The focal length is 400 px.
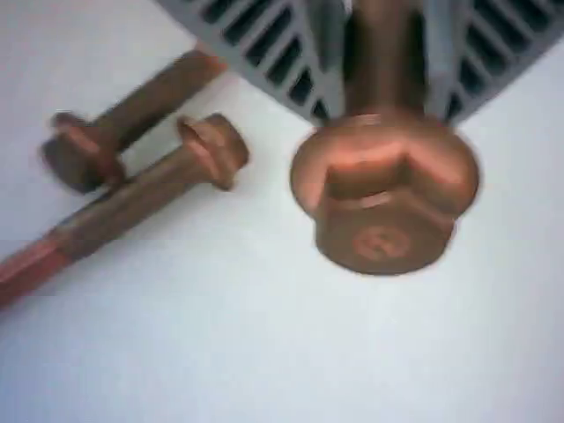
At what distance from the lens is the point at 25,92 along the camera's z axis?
9.17 inches

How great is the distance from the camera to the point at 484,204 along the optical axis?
0.206m

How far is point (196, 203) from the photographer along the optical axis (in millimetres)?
238

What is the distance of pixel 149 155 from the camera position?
0.771 ft

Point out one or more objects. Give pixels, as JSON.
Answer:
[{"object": "copper flange-head bolt", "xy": [385, 189]}]

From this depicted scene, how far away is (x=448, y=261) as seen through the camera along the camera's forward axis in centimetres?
22.1

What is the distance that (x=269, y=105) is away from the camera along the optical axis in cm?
20.9

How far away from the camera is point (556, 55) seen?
17.7cm

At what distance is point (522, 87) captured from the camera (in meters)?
0.184
